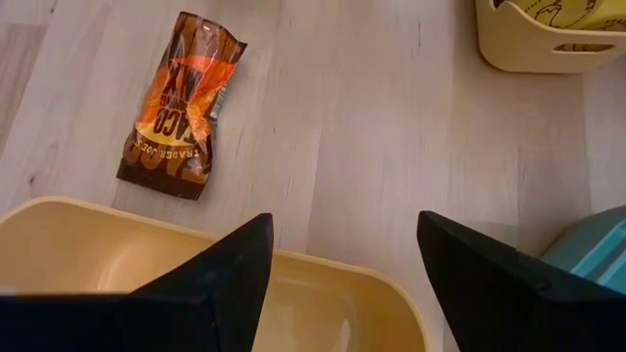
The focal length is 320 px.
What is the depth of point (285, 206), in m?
0.222
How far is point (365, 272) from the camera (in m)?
0.134
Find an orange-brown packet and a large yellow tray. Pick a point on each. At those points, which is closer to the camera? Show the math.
Orange-brown packet: at (166, 162), depth ≈ 21.4 cm
Large yellow tray: at (81, 247), depth ≈ 18.6 cm
Depths: 18.6 < 21.4
Closer: large yellow tray
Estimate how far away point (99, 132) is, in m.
0.238
